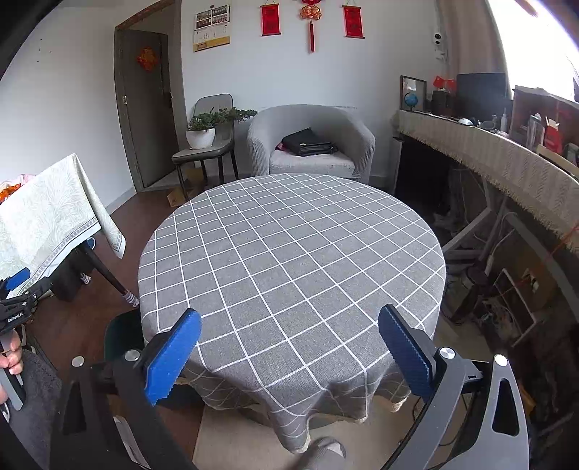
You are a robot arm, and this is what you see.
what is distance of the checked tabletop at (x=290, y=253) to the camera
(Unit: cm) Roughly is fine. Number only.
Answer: 29
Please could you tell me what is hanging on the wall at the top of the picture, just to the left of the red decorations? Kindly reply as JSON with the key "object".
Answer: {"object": "calendar"}
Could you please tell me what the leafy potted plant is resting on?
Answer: A chair
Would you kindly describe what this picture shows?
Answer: A room with a table covered by a grey checked cloth, a grey armchair and a potted plant behind it, a cluttered side table on the right, red decorations on the wall, and blue-tipped gripper fingers in the foreground.
